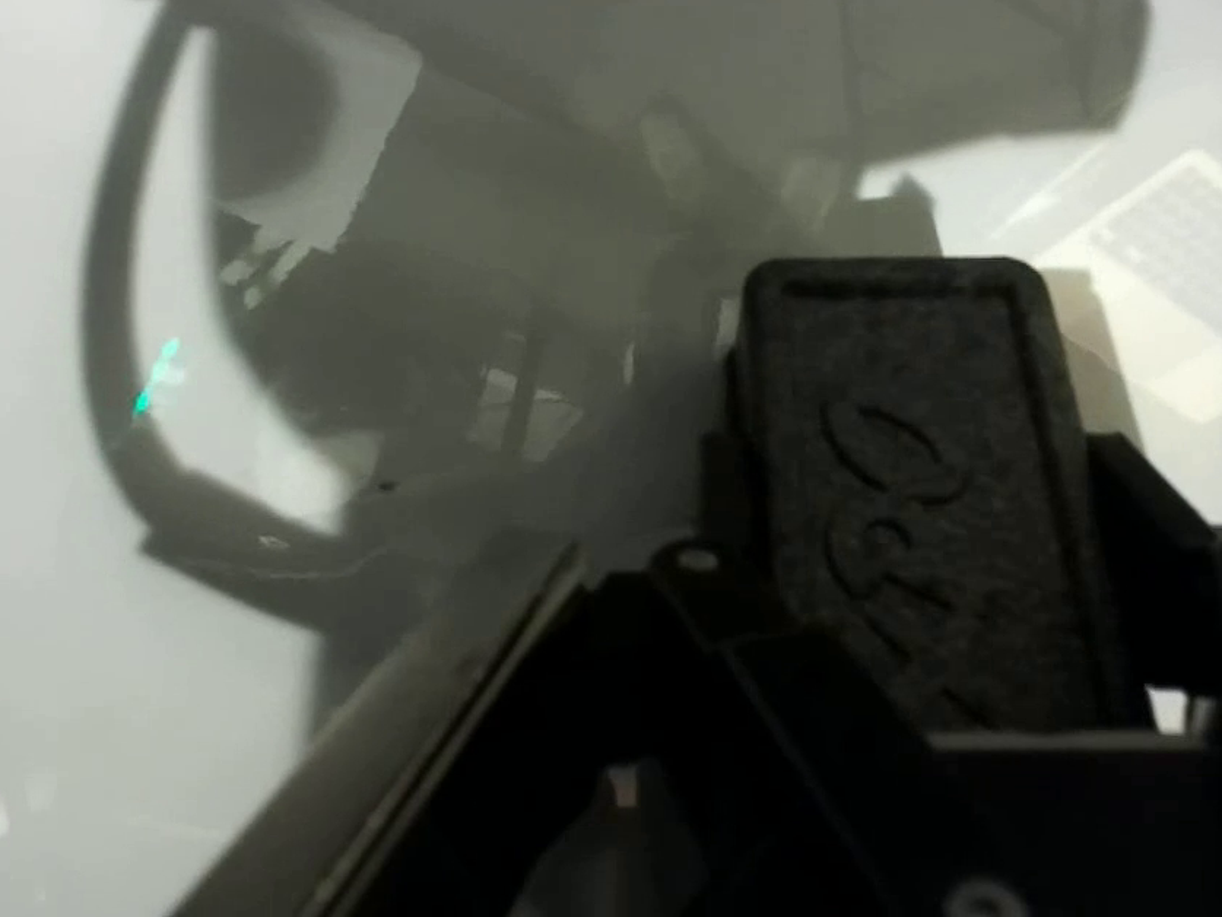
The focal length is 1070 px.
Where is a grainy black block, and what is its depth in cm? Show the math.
Location: (905, 411)
Edges: (758, 538), (1086, 464)
Apparent span = √((1086 - 758)² + (538 - 464)²) = 336 px
Physical span ≈ 4.8 cm
Depth = focal length · physical span / apparent span = 1070 · 4.8 / 336 = 15.3 cm
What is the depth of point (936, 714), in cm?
12.9
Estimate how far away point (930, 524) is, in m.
0.14
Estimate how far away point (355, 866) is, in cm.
8.0
